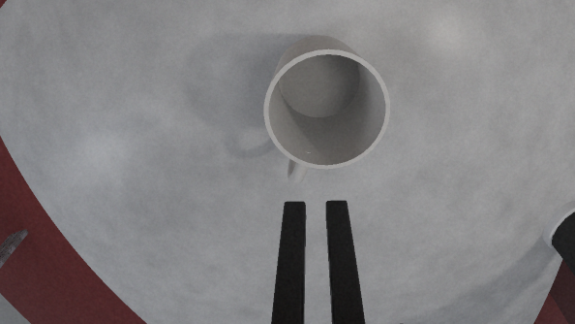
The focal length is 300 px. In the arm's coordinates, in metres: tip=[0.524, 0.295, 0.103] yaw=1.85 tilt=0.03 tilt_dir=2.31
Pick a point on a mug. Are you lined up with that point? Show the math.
Mug: pixel (324, 106)
Where the gripper would land: (308, 101)
Gap right in the image: about 0.015 m
Gap up in the image: about -0.004 m
Image right, in the arm's axes = (cos(yaw), sin(yaw)) = (cos(1.85), sin(1.85)) = (-0.276, 0.961)
Image up, in the arm's axes = (-sin(yaw), cos(yaw)) = (-0.961, -0.276)
Move = gap right * image right + gap up * image up = 0.015 * (-0.276, 0.961) + (-0.004) * (-0.961, -0.276) = (0.000, 0.016) m
Target = tip + move = (0.524, 0.295) + (0.000, 0.016) = (0.524, 0.311) m
Length of the move = sqrt(0.000^2 + 0.016^2) = 0.016 m
Lined up (within 0.02 m)? 0.016 < 0.02, so yes
